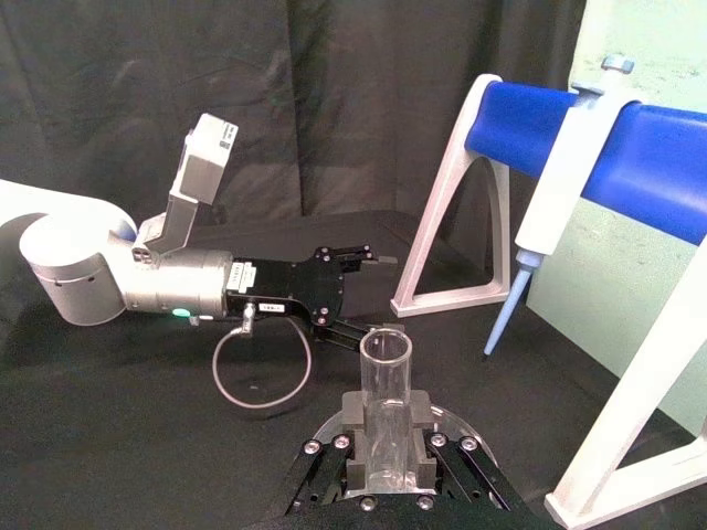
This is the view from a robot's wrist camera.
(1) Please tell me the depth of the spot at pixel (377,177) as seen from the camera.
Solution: Along the camera's viewing axis, the spot at pixel (377,177) is 0.834 metres out.
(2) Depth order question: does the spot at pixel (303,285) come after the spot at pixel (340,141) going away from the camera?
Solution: No
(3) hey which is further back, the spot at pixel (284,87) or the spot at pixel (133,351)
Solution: Between the spot at pixel (284,87) and the spot at pixel (133,351), the object deeper in the scene is the spot at pixel (284,87).
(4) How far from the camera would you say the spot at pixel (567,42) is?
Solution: The distance between the camera and the spot at pixel (567,42) comes out to 0.731 metres.
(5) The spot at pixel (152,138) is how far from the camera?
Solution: The z-distance from the camera to the spot at pixel (152,138) is 0.685 metres.
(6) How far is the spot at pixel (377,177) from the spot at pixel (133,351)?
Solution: The 3D distance between the spot at pixel (377,177) and the spot at pixel (133,351) comes to 0.537 metres.
